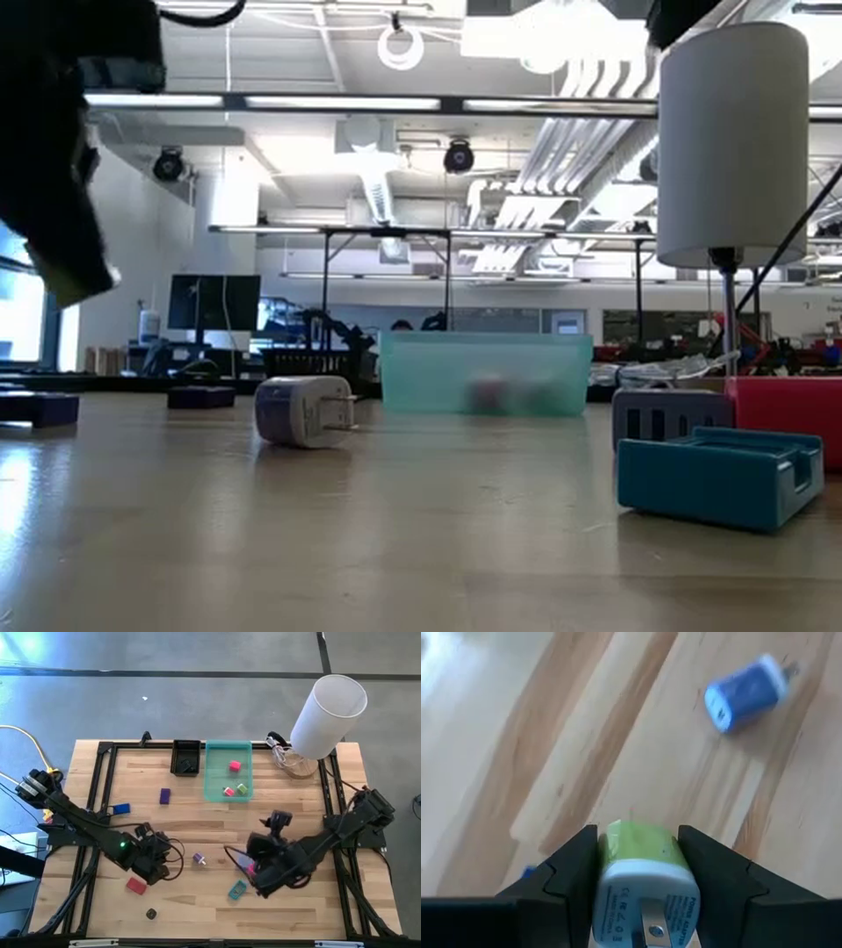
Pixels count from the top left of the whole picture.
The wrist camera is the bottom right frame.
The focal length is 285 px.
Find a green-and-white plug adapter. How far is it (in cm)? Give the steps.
Position in the image: (644, 873)
Edges: (598, 882), (699, 891)
Size in the image = √((699 - 598)² + (891 - 882)²) = 101 px
True size ≈ 2.7 cm
Depth = focal length · true size / size in the image = 285 · 2.7 / 101 = 7.6 cm
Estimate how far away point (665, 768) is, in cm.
18.4
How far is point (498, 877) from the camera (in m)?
0.18
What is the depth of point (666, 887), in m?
0.07
